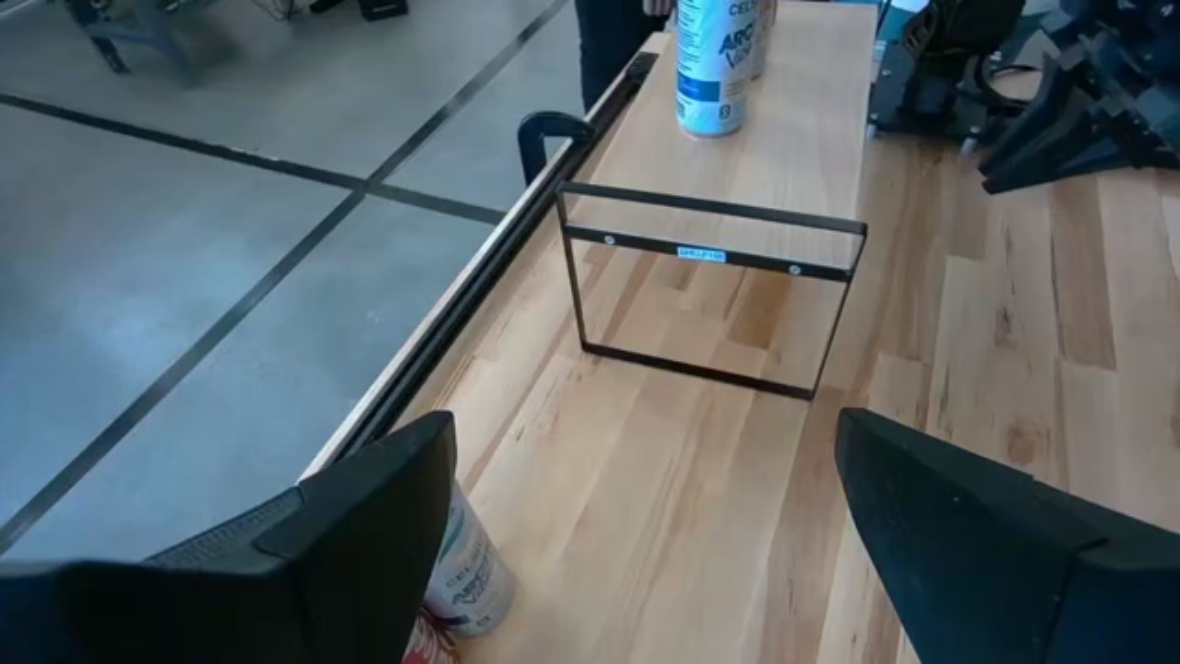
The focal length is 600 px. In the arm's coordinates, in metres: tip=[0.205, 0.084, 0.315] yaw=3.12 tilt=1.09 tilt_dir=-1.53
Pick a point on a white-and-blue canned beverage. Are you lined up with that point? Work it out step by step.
White-and-blue canned beverage: pixel (714, 63)
Where the gripper would land if lowered straight down: below the image
Gap right in the image ≈ 0.066 m
Gap up in the image ≈ 0.390 m
Image right, in the arm's axes = (cos(yaw), sin(yaw)) = (cos(3.12), sin(3.12)) = (-1.000, 0.022)
Image up, in the arm's axes = (-sin(yaw), cos(yaw)) = (-0.022, -1.000)
Move = gap right × image right + gap up × image up = 0.066 × (-1.000, 0.022) + 0.390 × (-0.022, -1.000) = (-0.075, -0.389) m
Target = tip + move = (0.205, 0.084) + (-0.075, -0.389) = (0.130, -0.305) m
Distance to move = √((-0.075)² + (-0.389)²) = 0.396 m
Lined up (within 0.02 m)? 0.396 ≥ 0.02, so no
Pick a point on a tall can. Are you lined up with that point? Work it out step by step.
Tall can: pixel (472, 583)
Where the gripper would land if lowered straight down: below the image
Gap right in the image ≈ -0.110 m
Gap up in the image ≈ 0.067 m
Image right, in the arm's axes = (cos(yaw), sin(yaw)) = (cos(3.12), sin(3.12)) = (-1.000, 0.022)
Image up, in the arm's axes = (-sin(yaw), cos(yaw)) = (-0.022, -1.000)
Move = gap right × image right + gap up × image up = -0.110 × (-1.000, 0.022) + 0.067 × (-0.022, -1.000) = (0.109, -0.069) m
Target = tip + move = (0.205, 0.084) + (0.109, -0.069) = (0.314, 0.015) m
Distance to move = √(0.109² + (-0.069)²) = 0.129 m
Lined up (within 0.02 m)? 0.129 ≥ 0.02, so no
